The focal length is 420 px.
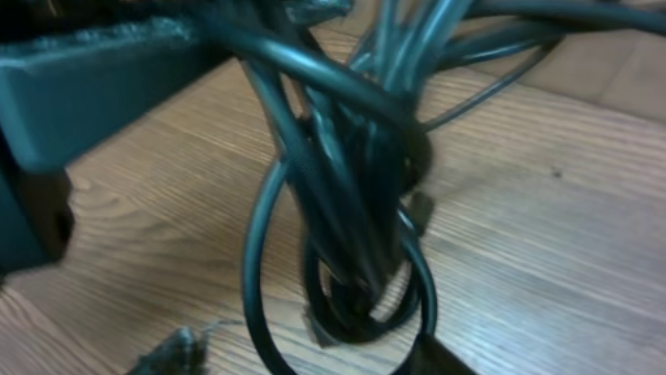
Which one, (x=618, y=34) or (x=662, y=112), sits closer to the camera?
(x=618, y=34)

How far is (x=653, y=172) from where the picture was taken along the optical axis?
333 millimetres

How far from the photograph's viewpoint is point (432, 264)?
1.085 ft

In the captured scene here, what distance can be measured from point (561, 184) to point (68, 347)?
435 mm

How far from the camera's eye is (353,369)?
1.014 feet

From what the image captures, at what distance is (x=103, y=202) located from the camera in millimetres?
407

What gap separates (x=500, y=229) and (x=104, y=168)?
380mm

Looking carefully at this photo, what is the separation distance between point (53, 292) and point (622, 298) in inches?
18.45

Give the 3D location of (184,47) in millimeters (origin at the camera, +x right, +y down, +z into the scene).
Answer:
(-28, -26, 78)

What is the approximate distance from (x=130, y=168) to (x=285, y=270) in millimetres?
200

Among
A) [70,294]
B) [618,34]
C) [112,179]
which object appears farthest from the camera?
[112,179]

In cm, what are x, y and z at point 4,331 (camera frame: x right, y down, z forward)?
(-30.3, 13.3, 36.8)

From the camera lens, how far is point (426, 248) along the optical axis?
0.337m

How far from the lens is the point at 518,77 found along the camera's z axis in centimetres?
36.6

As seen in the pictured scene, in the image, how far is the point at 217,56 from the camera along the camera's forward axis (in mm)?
83

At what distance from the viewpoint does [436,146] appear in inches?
14.61

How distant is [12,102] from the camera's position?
6.4 cm

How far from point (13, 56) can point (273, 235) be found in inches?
12.00

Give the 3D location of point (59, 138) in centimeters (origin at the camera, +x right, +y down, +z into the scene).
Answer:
(-4.7, -0.8, 7.0)

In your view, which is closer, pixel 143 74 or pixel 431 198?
pixel 143 74

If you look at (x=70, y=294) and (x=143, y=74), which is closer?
(x=143, y=74)

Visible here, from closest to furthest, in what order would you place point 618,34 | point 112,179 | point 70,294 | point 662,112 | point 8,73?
point 8,73, point 618,34, point 662,112, point 70,294, point 112,179

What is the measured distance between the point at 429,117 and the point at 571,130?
0.375 ft
